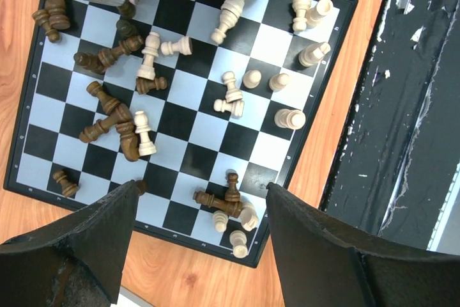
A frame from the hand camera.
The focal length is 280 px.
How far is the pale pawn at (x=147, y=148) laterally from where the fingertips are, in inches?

2 inches left to line up with the pale pawn at (x=147, y=148).

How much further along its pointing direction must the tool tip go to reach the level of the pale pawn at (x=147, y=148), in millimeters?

90 millimeters in the pointing direction.

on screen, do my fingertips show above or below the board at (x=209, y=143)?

In the picture, the fingertips are below the board at (x=209, y=143).

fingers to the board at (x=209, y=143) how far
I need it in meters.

Estimated at 0.13 meters.

